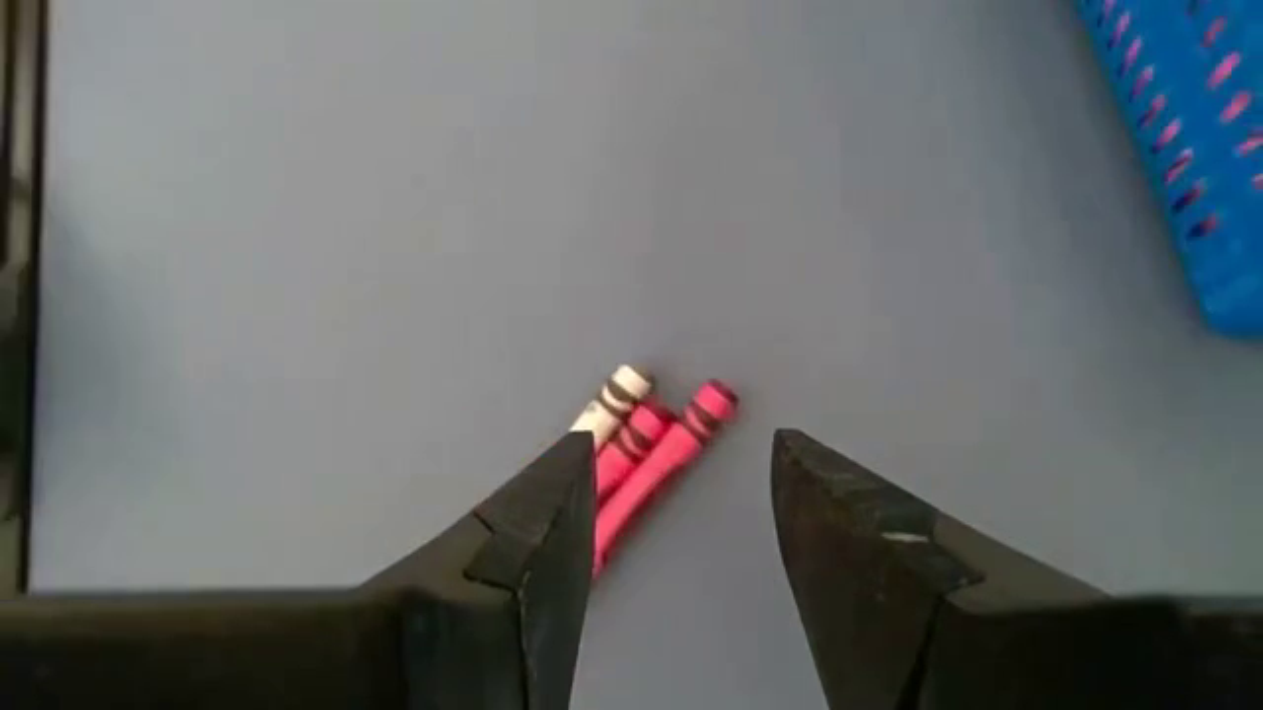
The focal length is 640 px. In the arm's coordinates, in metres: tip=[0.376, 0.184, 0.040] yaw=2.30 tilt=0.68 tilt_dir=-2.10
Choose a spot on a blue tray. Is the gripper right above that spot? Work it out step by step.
Blue tray: at (1177, 46)
Going straight down, the gripper lands at: (717, 480)
Gap right in the picture ≈ 0.096 m
Gap up in the picture ≈ 0.079 m
Picture right, in the arm's axes = (cos(yaw), sin(yaw)) = (cos(2.30), sin(2.30)) = (-0.666, 0.746)
Picture up, in the arm's axes = (-sin(yaw), cos(yaw)) = (-0.746, -0.666)
Move = gap right * picture right + gap up * picture up = 0.096 * (-0.666, 0.746) + 0.079 * (-0.746, -0.666) = (-0.123, 0.019) m
New position = tip + move = (0.376, 0.184) + (-0.123, 0.019) = (0.253, 0.203) m
Length of the move = sqrt((-0.123)^2 + 0.019^2) = 0.124 m
Lined up (within 0.02 m)? 0.124 >= 0.02, so no
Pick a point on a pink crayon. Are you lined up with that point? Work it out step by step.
Pink crayon: at (713, 407)
Going straight down, the gripper lands at: (717, 480)
Gap right in the picture ≈ 0.001 m
Gap up in the picture ≈ 0.016 m
Picture right, in the arm's axes = (cos(yaw), sin(yaw)) = (cos(2.30), sin(2.30)) = (-0.666, 0.746)
Picture up, in the arm's axes = (-sin(yaw), cos(yaw)) = (-0.746, -0.666)
Move = gap right * picture right + gap up * picture up = 0.001 * (-0.666, 0.746) + 0.016 * (-0.746, -0.666) = (-0.013, -0.010) m
New position = tip + move = (0.376, 0.184) + (-0.013, -0.010) = (0.363, 0.174) m
Length of the move = sqrt((-0.013)^2 + (-0.010)^2) = 0.016 m
Lined up (within 0.02 m)? 0.016 < 0.02, so yes
